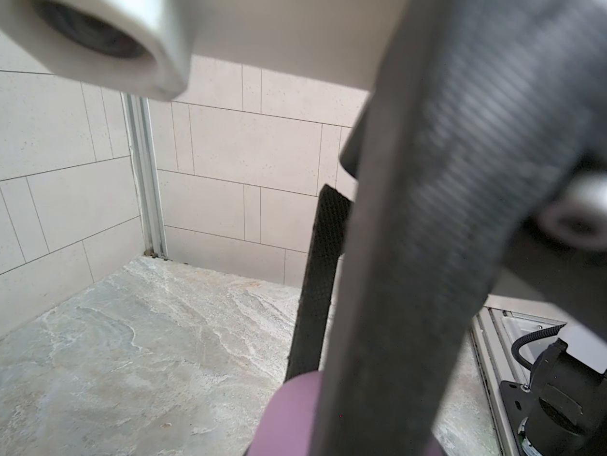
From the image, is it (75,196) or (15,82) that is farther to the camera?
(75,196)

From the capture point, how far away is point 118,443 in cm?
37.8

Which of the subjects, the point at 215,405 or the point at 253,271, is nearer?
the point at 215,405

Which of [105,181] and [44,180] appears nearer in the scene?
[44,180]

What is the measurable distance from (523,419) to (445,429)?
10.3 centimetres

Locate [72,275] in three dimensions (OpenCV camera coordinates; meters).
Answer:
(-0.418, 0.085, 0.654)

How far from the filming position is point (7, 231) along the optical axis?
1.799 ft

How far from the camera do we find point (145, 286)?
67.6cm

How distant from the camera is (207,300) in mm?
639

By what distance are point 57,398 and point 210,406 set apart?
19.0cm

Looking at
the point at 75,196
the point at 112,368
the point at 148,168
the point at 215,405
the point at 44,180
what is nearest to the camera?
the point at 215,405

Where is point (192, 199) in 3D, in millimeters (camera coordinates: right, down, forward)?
(-243, -56, 780)

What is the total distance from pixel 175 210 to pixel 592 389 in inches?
31.97

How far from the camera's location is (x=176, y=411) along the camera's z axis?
1.371ft

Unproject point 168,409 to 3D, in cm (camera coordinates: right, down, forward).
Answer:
(-16.8, 21.7, 42.2)

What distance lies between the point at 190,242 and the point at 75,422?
45.7 cm

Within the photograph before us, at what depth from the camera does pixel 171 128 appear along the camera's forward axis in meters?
0.74

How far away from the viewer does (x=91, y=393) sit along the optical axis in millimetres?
445

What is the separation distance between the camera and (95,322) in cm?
57.3

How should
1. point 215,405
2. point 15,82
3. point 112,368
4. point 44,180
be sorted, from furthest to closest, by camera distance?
point 44,180
point 15,82
point 112,368
point 215,405

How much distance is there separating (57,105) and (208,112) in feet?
0.76

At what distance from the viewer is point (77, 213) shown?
649mm

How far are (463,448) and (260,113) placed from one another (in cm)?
61.9
